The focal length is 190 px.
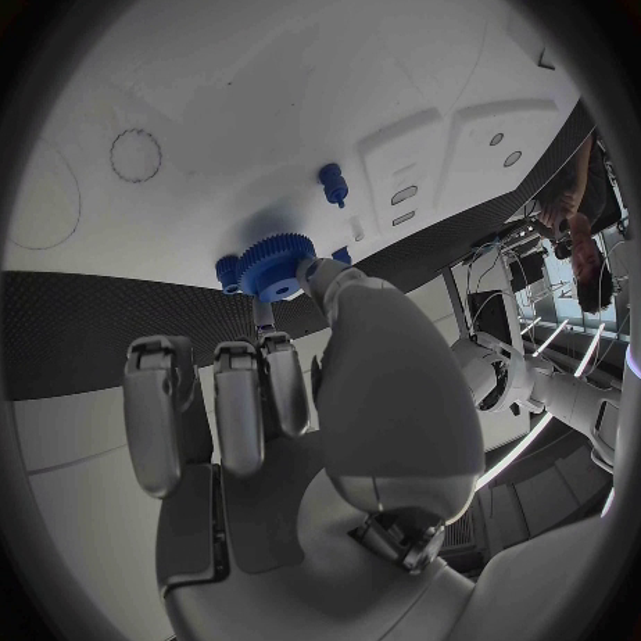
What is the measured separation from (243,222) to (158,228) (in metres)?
0.056

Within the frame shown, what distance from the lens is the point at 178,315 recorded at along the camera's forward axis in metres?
0.208

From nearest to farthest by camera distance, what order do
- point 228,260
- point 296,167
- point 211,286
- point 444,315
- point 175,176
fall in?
point 175,176, point 296,167, point 228,260, point 211,286, point 444,315

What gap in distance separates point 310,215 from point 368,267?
0.684 ft

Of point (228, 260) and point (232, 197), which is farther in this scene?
point (228, 260)

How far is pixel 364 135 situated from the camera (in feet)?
0.275

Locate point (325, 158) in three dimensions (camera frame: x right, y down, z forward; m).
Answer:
(0.003, -0.075, 0.093)

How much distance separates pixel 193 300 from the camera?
0.631 ft

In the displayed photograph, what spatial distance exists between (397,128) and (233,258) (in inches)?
5.57

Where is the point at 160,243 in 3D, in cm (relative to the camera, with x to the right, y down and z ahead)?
(-10.5, -4.1, 9.2)

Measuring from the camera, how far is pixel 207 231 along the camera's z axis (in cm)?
10.7

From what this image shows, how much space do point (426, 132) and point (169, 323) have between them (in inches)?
12.73

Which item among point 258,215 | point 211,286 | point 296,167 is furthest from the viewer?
point 211,286

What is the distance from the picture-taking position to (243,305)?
10.89 inches

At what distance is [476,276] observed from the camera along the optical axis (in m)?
0.946

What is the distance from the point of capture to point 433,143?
0.088 meters

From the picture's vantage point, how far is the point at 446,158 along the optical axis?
0.336 feet

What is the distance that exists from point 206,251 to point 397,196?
156 mm

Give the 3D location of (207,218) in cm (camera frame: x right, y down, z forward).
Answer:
(-7.0, -5.1, 9.8)

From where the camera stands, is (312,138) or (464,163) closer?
(312,138)

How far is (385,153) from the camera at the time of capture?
9.1 cm

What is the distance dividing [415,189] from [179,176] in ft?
0.537

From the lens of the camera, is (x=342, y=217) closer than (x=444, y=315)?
Yes
